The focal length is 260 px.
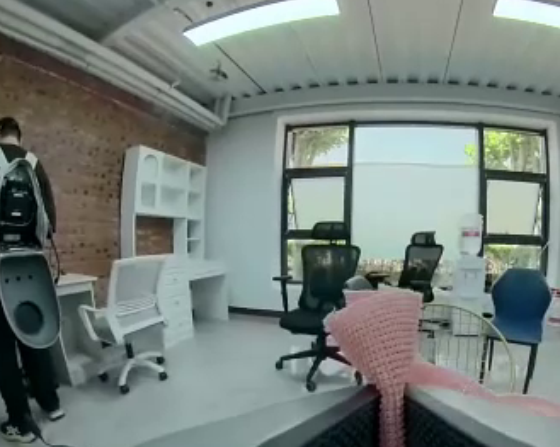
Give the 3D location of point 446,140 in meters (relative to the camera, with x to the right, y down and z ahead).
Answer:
(1.961, -1.122, 2.682)

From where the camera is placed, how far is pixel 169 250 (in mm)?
3204

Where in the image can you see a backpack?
[4, 267]

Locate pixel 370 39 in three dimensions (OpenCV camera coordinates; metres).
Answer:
(0.687, -1.749, 2.090)

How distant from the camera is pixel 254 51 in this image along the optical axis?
258.4 centimetres

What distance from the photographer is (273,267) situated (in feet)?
10.82

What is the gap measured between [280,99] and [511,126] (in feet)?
9.75

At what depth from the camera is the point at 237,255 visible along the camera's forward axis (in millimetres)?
3485

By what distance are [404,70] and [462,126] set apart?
3.414ft

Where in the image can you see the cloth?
[383, 337]

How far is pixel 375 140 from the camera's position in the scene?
121.89 inches

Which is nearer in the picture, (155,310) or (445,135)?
(155,310)

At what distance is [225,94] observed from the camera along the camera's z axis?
3.54 metres

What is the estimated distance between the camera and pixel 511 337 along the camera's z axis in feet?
3.21

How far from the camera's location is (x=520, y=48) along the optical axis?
1.44 metres

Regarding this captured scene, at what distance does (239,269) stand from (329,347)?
1892 millimetres

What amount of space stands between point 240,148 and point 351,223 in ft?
5.83

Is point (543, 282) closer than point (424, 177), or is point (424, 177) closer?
point (543, 282)

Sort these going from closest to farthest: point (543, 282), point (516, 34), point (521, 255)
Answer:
point (543, 282) → point (516, 34) → point (521, 255)
